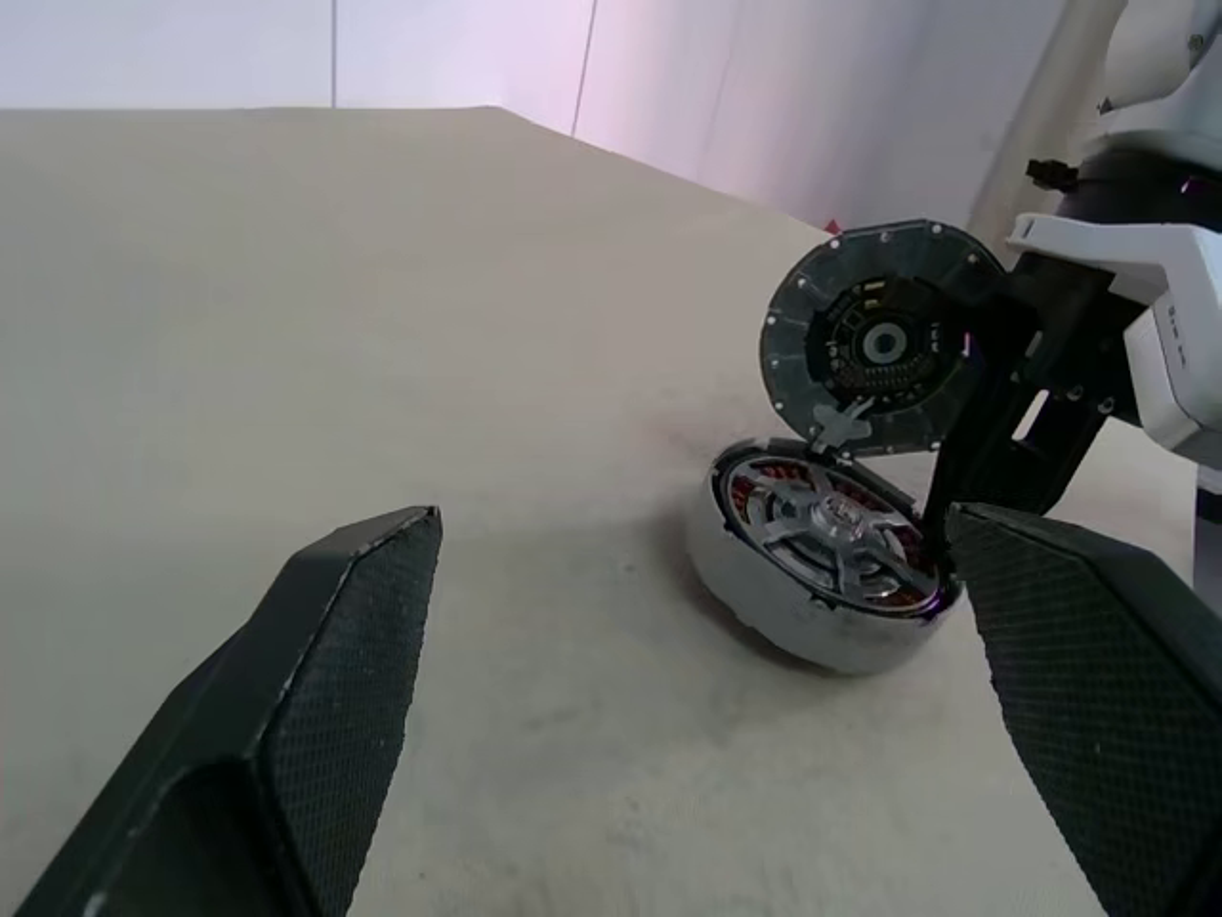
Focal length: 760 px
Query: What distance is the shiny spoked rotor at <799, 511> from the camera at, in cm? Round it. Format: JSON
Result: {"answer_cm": 26}
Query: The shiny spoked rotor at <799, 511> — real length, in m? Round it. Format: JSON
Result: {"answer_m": 0.08}
